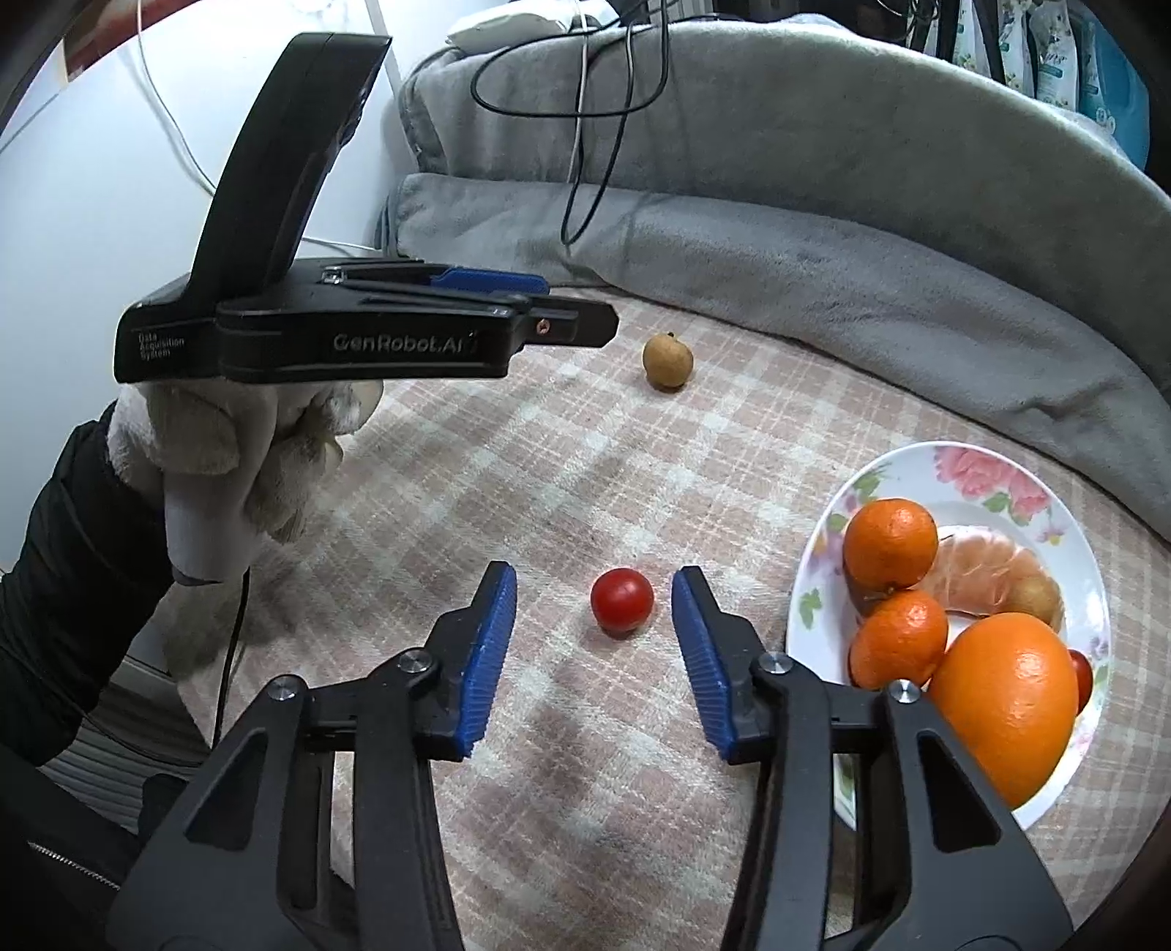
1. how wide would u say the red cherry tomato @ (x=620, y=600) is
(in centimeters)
2.6 centimeters wide.
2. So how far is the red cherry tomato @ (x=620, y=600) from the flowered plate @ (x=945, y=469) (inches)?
I'd say 6.2 inches.
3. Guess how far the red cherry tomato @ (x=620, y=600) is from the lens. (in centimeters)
Roughly 16.5 centimeters from the viewpoint.
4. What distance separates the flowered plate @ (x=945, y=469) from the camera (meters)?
Approximately 0.159 meters.
